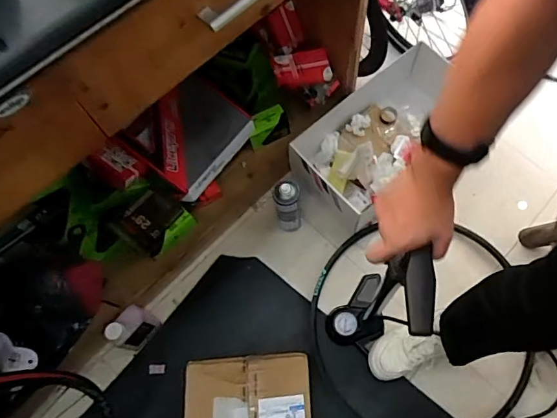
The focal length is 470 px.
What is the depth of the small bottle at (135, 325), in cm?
109.8
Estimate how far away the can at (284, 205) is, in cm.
117.4
